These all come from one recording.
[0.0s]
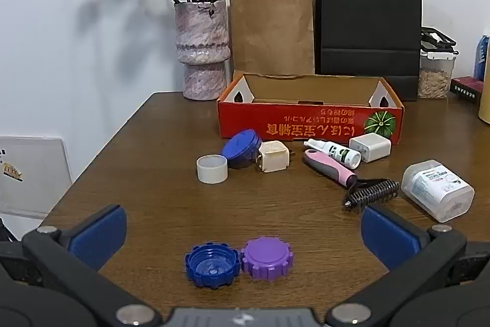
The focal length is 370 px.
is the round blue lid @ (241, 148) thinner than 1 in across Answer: no
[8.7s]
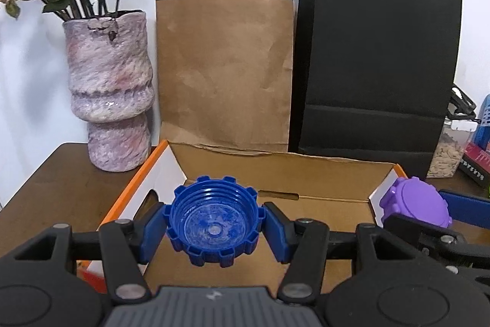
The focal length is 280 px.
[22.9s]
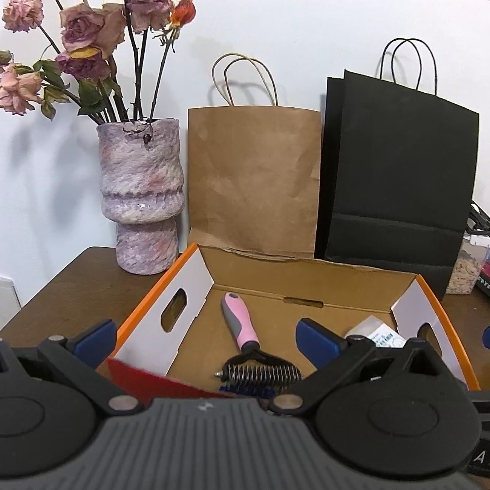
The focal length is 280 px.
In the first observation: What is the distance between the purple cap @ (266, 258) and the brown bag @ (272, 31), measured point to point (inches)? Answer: 24.6 in
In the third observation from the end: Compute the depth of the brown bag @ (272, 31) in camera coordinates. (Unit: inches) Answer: 34.0 in
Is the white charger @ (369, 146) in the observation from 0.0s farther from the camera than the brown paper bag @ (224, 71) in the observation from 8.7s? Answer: yes
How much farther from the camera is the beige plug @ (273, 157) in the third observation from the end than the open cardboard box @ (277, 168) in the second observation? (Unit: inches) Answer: 6.5 in
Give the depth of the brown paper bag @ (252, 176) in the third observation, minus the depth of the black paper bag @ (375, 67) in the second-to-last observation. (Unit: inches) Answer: 2.5 in
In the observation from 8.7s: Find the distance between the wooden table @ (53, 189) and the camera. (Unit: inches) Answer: 14.8 in
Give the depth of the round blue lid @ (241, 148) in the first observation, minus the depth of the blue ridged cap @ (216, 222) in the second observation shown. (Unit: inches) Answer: 15.5 in
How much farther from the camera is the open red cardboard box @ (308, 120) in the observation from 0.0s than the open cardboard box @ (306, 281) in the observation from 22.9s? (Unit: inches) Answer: 10.2 in
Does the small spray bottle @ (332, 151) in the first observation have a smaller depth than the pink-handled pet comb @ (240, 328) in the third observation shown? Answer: no
